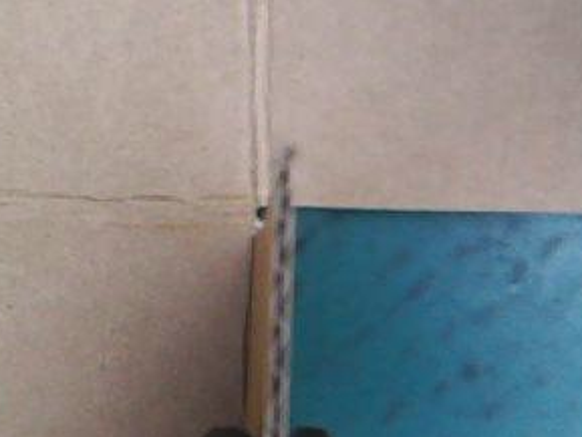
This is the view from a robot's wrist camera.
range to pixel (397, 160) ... 17.1cm
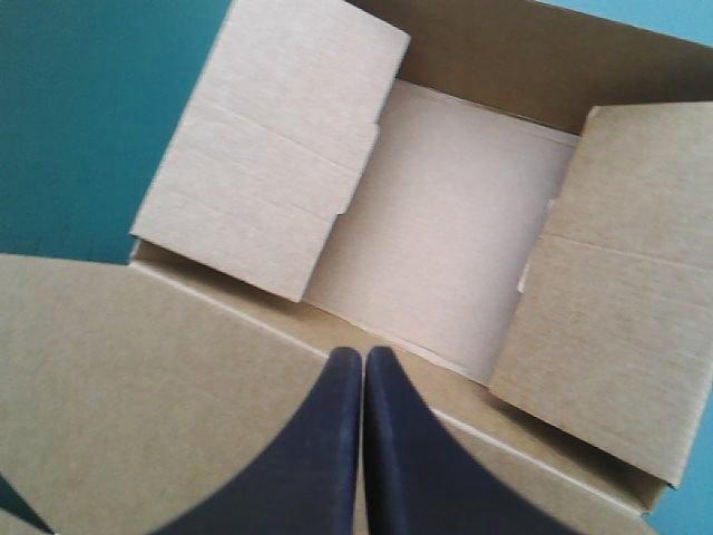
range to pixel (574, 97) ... 33.3cm
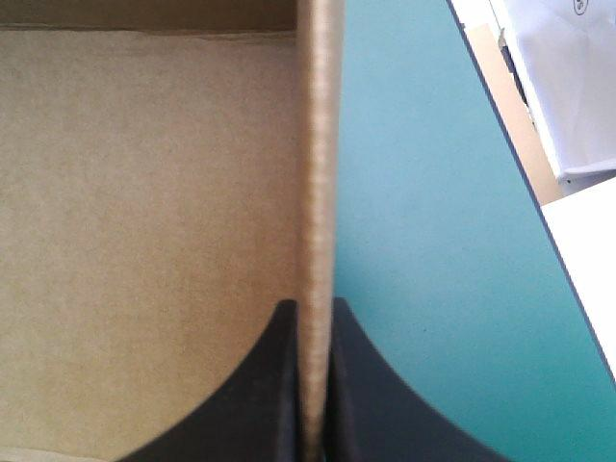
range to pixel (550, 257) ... 24.2cm
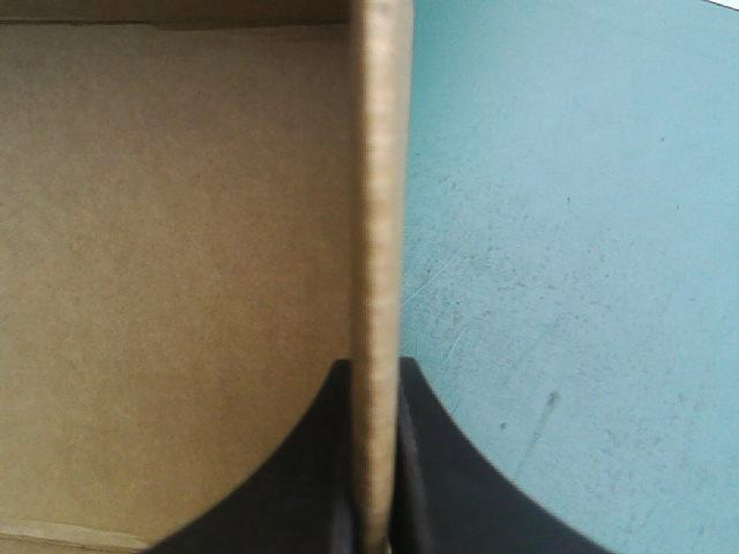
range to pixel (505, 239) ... 42.0cm
